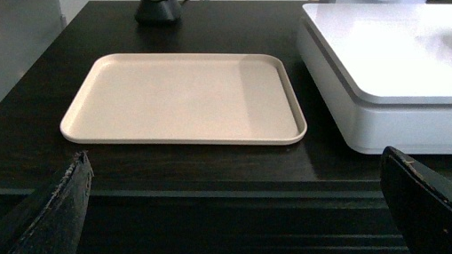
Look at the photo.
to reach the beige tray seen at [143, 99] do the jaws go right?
No.

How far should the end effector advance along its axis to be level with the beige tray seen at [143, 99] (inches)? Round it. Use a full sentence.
Along the tool axis, the beige tray seen at [143, 99] sits beyond the tool tip by 14 inches.

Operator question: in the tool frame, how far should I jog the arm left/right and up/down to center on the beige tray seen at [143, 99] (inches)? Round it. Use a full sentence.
To center the beige tray seen at [143, 99] on the tool axis, the gripper moves 4 inches left and 8 inches down.

